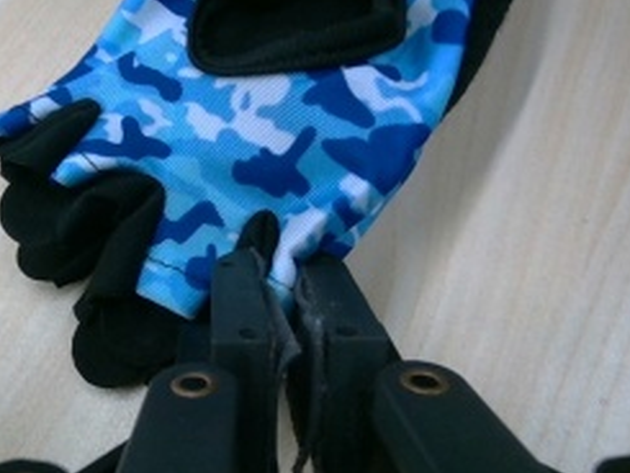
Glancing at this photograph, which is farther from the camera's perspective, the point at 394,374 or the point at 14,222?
the point at 14,222

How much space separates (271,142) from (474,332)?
0.053m

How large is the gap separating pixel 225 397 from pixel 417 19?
8.5 centimetres

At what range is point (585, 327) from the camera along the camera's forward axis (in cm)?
11.2

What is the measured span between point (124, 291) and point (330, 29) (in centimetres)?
6.2

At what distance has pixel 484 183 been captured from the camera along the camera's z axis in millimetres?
126

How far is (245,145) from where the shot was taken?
0.107m

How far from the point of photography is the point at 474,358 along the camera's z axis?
0.360ft

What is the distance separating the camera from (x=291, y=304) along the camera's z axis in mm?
86

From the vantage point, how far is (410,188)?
0.126m

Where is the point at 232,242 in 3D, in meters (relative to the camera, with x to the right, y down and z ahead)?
(-0.014, 0.001, 0.092)

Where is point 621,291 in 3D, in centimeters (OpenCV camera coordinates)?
(5.7, 1.1, 11.4)

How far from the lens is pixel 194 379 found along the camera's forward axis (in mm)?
66

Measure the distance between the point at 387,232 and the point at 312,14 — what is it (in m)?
0.046

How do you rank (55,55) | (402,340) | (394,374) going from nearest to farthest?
(394,374) → (402,340) → (55,55)

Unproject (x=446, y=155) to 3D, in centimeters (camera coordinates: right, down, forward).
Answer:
(2.8, -1.8, 12.9)

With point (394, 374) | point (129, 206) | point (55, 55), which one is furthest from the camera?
point (55, 55)

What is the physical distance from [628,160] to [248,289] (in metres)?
0.090

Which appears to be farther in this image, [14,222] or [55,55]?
[55,55]

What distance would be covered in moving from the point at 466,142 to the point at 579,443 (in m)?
0.064

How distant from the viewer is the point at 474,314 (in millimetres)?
113

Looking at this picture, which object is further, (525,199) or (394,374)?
(525,199)

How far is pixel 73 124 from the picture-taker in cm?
9.6
